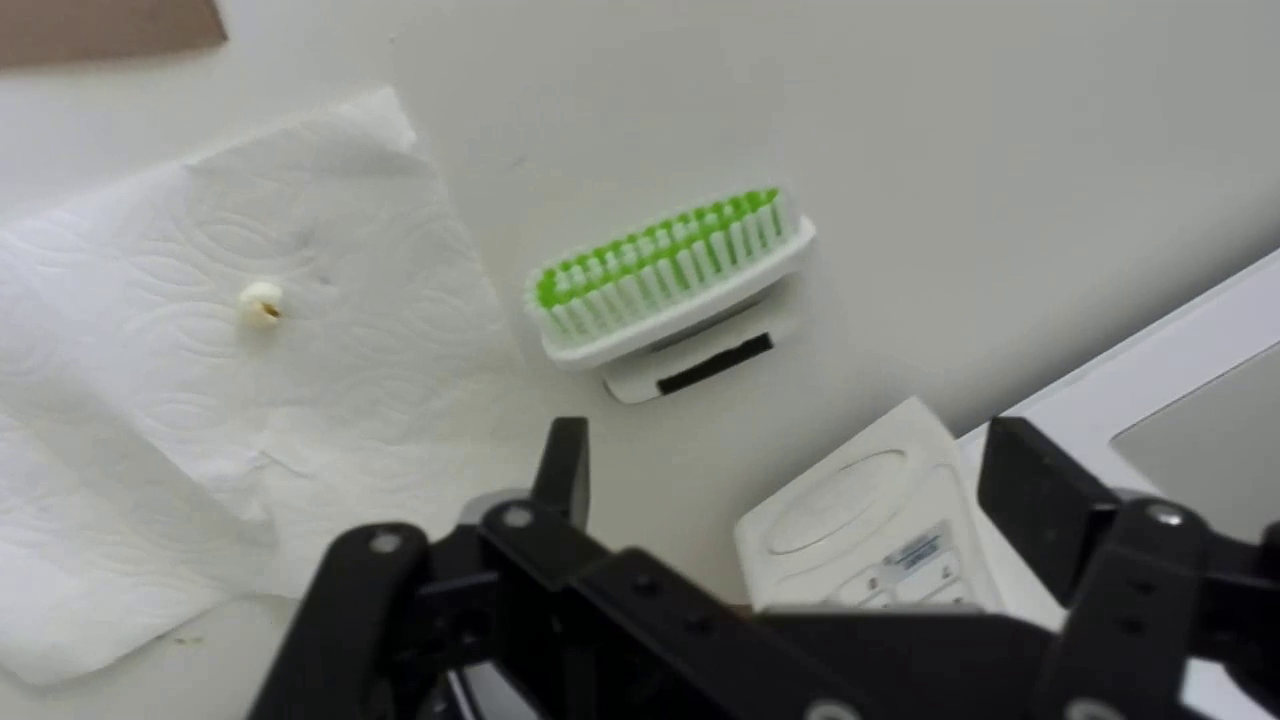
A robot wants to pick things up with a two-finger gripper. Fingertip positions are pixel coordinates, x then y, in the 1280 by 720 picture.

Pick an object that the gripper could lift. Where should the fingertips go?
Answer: [[635, 195], [699, 349]]

